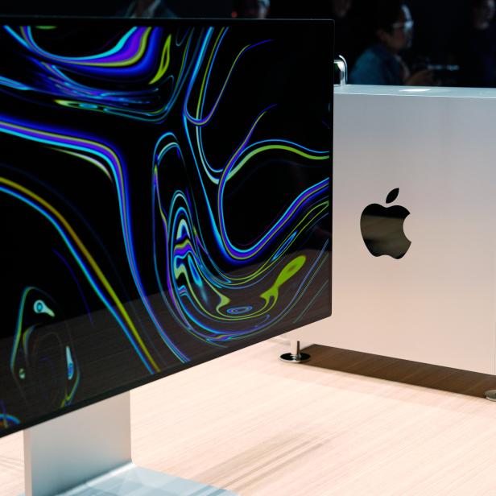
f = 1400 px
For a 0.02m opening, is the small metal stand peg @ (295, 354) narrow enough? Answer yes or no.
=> No.
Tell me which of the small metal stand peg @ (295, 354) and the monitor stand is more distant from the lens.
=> The small metal stand peg.
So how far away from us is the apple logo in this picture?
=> Around 2.14m.
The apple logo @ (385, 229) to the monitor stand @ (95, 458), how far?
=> Around 0.70m.
